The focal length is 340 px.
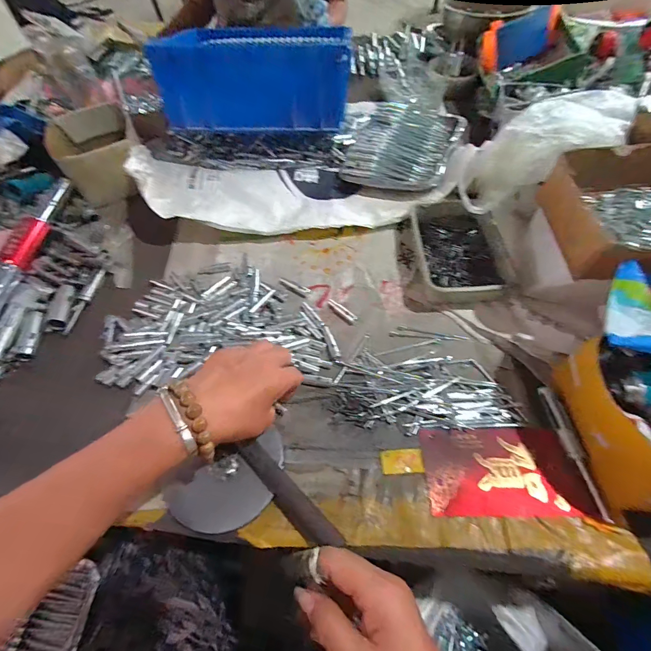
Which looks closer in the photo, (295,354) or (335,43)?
(295,354)

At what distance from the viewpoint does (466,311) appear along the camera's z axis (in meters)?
0.48

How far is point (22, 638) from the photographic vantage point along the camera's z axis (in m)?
0.59

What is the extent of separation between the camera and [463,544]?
0.33 m

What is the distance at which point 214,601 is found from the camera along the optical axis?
0.45 m

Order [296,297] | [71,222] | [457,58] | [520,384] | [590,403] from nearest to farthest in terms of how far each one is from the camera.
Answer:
1. [590,403]
2. [520,384]
3. [296,297]
4. [71,222]
5. [457,58]

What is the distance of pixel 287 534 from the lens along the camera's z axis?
342 millimetres

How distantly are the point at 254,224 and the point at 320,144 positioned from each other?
0.24 m

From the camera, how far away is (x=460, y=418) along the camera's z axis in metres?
0.40

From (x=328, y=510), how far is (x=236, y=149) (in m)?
0.66

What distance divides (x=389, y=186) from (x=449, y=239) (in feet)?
0.51

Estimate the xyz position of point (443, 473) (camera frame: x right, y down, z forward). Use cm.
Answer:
(12.4, 15.7, 36.5)

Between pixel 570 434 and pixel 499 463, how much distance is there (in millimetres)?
83

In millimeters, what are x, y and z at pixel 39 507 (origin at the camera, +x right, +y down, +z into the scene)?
(-203, 130, 245)

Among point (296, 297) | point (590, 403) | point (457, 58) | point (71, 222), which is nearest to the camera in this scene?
point (590, 403)

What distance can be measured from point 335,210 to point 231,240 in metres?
0.18

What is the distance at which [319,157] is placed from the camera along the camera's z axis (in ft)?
2.20

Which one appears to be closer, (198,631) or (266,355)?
(266,355)

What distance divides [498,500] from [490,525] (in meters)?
0.03

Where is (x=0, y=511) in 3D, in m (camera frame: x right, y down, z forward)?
(-0.228, 0.130, 0.242)

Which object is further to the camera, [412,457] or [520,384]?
[520,384]

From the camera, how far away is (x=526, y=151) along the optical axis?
434mm

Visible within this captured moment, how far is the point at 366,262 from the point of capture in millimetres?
537
